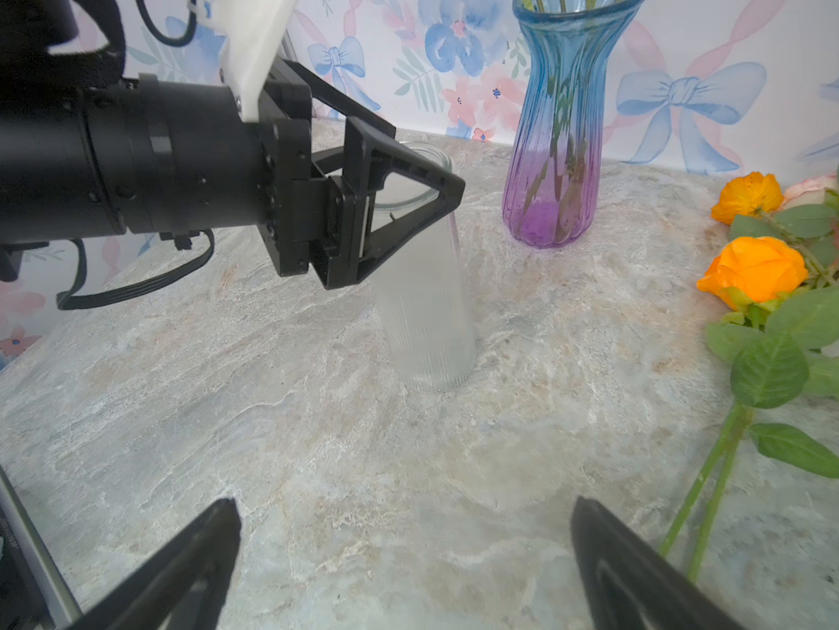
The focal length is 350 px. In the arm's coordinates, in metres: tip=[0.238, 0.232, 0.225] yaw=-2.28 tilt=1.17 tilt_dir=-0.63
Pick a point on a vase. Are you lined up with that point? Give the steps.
Vase: at (571, 29)
Spot straight below the gripper: (457, 589)
Offset right in the picture ≈ 0.130 m
Offset up in the picture ≈ 0.299 m
Picture right, in the arm's axes = (cos(yaw), sin(yaw)) = (cos(-2.28), sin(-2.28)) = (-0.651, -0.759)
Picture up, in the arm's axes = (-sin(yaw), cos(yaw)) = (0.759, -0.651)
Move = offset right × picture right + offset up × picture up = 0.130 × (-0.651, -0.759) + 0.299 × (0.759, -0.651) = (0.142, -0.293) m
Target = tip + move = (0.238, 0.232) + (0.142, -0.293) = (0.380, -0.061) m
Distance to move = √(0.142² + (-0.293)²) = 0.326 m
Lined up (within 0.02 m)? 0.326 ≥ 0.02, so no
